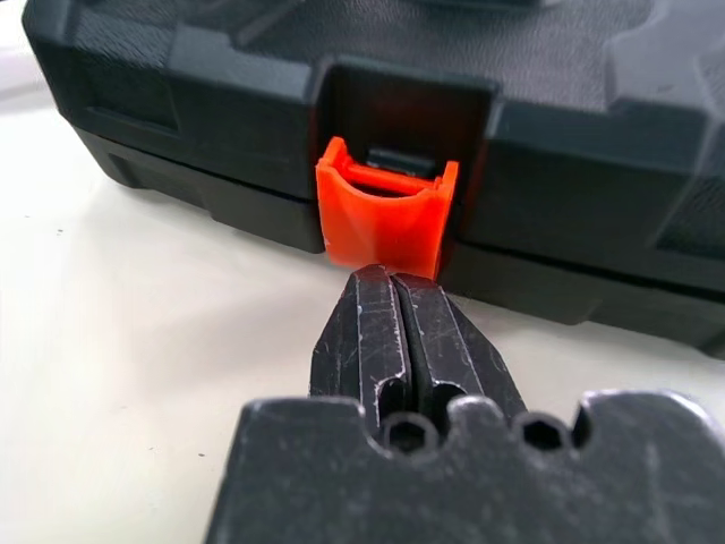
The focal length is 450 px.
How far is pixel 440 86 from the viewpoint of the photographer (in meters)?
0.081

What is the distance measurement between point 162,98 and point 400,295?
7.1 centimetres

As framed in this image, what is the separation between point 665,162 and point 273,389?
0.312 feet

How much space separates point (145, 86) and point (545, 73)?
0.085 m

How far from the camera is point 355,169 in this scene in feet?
0.300

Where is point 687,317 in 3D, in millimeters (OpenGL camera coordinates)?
(70, -10, -95)

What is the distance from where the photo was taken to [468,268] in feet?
0.340

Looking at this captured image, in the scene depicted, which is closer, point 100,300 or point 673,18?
point 673,18

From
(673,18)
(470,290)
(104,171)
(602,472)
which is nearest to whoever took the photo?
(602,472)

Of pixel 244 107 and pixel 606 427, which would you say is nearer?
pixel 606 427

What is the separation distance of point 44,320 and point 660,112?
0.505 feet

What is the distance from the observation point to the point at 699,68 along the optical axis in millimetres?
76

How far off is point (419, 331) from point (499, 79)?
0.047 m

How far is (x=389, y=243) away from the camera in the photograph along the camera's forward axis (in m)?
0.091

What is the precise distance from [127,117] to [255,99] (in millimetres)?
46

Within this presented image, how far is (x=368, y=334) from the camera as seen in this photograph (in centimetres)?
6.7

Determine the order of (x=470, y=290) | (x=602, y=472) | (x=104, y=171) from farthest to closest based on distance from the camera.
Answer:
(x=104, y=171)
(x=470, y=290)
(x=602, y=472)

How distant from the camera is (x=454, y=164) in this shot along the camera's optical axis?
88 mm

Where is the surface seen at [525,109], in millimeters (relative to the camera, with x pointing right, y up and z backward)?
(28, 28, -76)

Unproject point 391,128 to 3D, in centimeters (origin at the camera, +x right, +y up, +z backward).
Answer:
(0.7, 2.9, -9.1)

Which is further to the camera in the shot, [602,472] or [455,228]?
[455,228]

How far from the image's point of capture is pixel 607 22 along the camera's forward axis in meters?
0.087

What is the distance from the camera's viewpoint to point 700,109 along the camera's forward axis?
0.233ft
